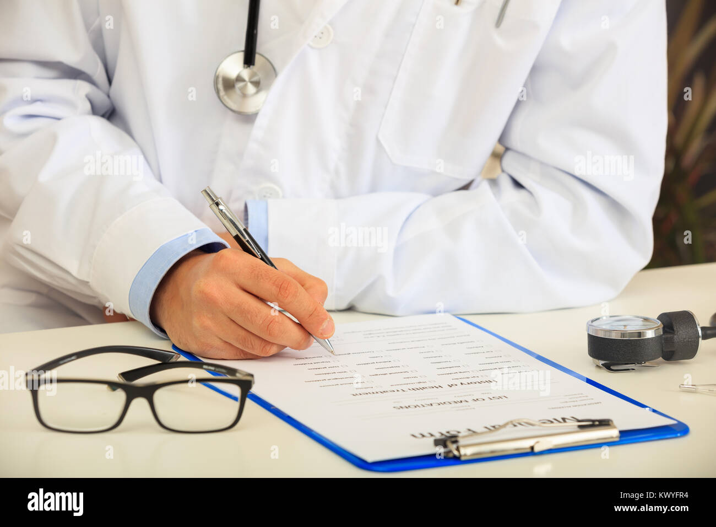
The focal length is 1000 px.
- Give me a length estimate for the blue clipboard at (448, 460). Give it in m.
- Around 0.313 m
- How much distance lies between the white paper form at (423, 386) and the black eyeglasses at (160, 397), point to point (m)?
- Around 0.177 m
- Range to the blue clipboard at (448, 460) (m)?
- Around 0.577 m
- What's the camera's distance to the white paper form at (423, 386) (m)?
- Around 0.685 m
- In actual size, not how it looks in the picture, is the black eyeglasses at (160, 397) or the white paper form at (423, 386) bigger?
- The white paper form
